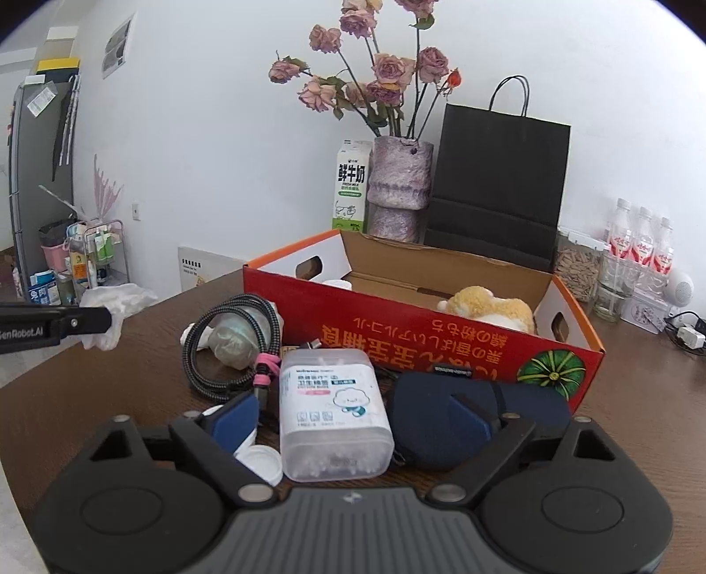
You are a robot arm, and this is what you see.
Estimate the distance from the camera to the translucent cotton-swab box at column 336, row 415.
17.7 cm
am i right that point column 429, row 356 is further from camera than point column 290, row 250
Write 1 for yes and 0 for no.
0
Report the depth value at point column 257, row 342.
24.6 cm
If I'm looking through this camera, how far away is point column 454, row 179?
56.8 cm
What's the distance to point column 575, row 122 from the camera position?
48.2 cm
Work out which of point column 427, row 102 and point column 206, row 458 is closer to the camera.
point column 206, row 458
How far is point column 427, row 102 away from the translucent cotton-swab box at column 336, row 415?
68.8 cm
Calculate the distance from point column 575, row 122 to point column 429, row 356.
64.5 cm
